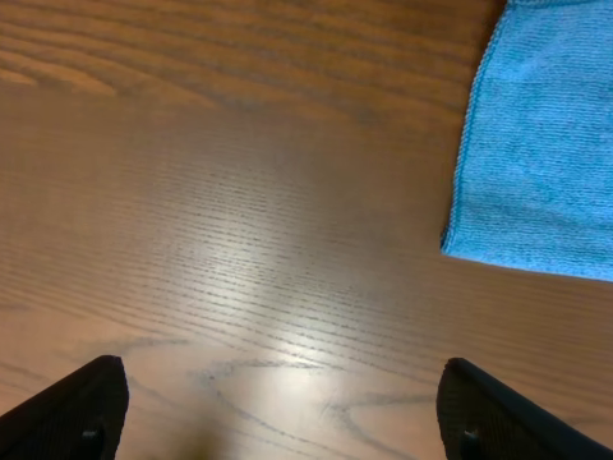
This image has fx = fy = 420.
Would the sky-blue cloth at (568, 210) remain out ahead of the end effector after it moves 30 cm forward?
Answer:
nope
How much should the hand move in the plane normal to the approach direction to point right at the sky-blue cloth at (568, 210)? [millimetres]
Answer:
177 mm right, 26 mm down
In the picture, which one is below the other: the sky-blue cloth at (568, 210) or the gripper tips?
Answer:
the gripper tips
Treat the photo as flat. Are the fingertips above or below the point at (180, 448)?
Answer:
above
